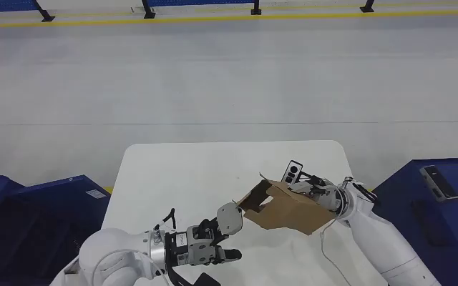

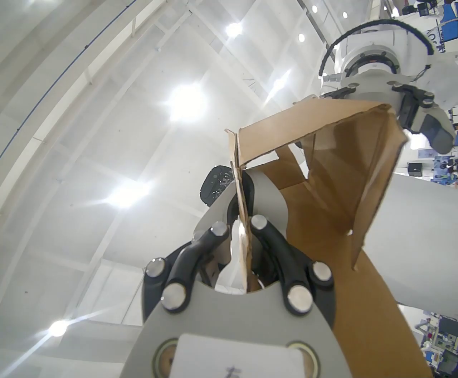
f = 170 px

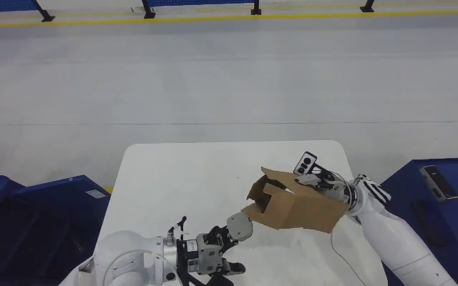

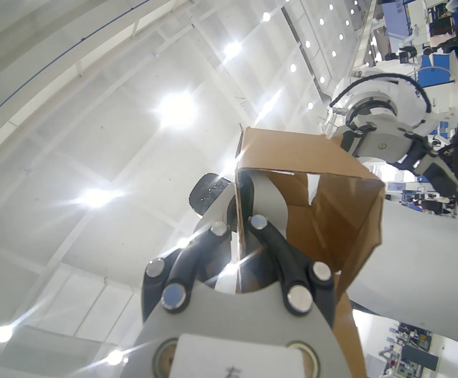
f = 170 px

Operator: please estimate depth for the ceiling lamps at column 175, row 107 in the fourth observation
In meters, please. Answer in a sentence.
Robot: Seen from the camera, the ceiling lamps at column 175, row 107 in the fourth observation lies at a depth of 3.92 m.
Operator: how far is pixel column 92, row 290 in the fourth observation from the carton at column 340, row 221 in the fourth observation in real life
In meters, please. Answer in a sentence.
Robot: The vector from the carton at column 340, row 221 in the fourth observation to pixel column 92, row 290 in the fourth observation has a length of 5.02 m.
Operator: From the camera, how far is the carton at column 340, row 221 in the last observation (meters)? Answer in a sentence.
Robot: The carton at column 340, row 221 in the last observation lies at roughly 0.14 m from the camera.
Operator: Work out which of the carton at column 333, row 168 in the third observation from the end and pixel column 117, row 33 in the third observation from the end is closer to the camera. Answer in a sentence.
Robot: Between pixel column 117, row 33 in the third observation from the end and the carton at column 333, row 168 in the third observation from the end, the nearer to the camera turns out to be the carton at column 333, row 168 in the third observation from the end.
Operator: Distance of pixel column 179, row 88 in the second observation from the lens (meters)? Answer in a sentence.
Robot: The picture puts pixel column 179, row 88 in the second observation at a depth of 3.86 m.
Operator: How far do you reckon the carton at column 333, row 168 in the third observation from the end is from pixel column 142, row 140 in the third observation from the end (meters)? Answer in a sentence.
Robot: The actual distance between the carton at column 333, row 168 in the third observation from the end and pixel column 142, row 140 in the third observation from the end is close to 4.24 m.
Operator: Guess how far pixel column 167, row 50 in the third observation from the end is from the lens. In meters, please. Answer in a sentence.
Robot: Pixel column 167, row 50 in the third observation from the end is at a depth of 3.73 m.
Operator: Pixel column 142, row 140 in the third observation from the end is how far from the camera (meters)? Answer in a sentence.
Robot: As far as I can tell, pixel column 142, row 140 in the third observation from the end is 3.73 m from the camera.
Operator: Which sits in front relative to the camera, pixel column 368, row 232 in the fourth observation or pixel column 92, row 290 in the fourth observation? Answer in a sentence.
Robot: Comparing pixel column 368, row 232 in the fourth observation with pixel column 92, row 290 in the fourth observation, the nearer to the camera is pixel column 368, row 232 in the fourth observation.
